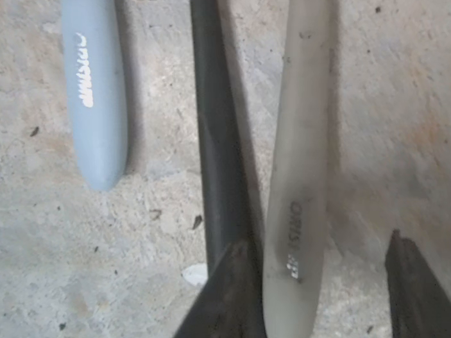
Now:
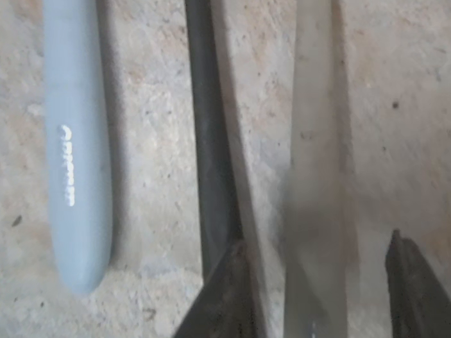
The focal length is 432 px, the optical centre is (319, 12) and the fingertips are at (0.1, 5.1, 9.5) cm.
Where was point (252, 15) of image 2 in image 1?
out of view
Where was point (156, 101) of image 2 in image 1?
[158, 15]
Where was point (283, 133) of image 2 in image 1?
[276, 40]
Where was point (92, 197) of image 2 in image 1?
[107, 100]
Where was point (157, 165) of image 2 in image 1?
[160, 75]
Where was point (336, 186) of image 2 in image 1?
[323, 87]
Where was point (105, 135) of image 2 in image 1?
[116, 45]
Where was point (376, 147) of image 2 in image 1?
[361, 50]
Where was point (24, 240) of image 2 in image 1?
[42, 149]
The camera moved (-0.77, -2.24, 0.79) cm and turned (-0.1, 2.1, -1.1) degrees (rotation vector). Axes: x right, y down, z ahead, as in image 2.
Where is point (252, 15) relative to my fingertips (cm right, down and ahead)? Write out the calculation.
Same point in image 1: out of view, so can't triangulate
Estimated depth ≈ 11.2 cm
Right of the camera = (x - centre x) * depth / focal length = (252 - 319) * 11.2 / 432 = -1.7 cm
Down from the camera = (y - centre y) * depth / focal length = (15 - 12) * 11.2 / 432 = 0.1 cm
Offset = (right, down, depth) - fingertips = (-1.7, 0.1, 11.2) - (0.1, 5.1, 9.5) = (-1.8, -5.0, 1.7) cm
Between the fingers? no
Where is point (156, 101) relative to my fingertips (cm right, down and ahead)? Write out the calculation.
Same point in image 1: (158, 15)
Lens distortion: small
Corrected for the turn = (158, 15) rotated by (0.1, -2.1, 1.1) degrees = (140, 11)
Shift in y = 11 - 101 = -90 px
Pixels from centre = 11 - 12 = -1 px
Depth = (focal length * move down - pixels from centre * move ahead) / shift = (432 * (-2.24) - (-1) * 0.79) / (-90) = (-967.68 - (-0.79)) / (-90) = -966.89 / (-90) = 10.7 cm
Right of the camera ≈ -4.0 cm
Down from the camera ≈ 2.0 cm
Offset = (right, down, depth) - fingertips = (-4.0, 2.0, 10.7) - (0.1, 5.1, 9.5) = (-4.1, -3.1, 1.2) cm
Between the fingers? no
